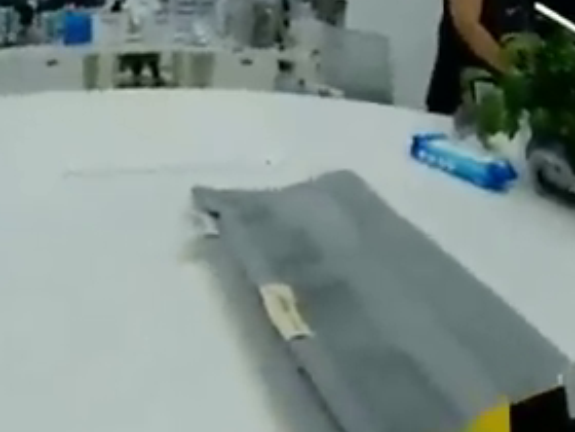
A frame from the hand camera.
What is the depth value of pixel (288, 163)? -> 54 cm
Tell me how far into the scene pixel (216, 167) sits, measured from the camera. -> 49 cm
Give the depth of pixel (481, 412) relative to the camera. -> 18 cm
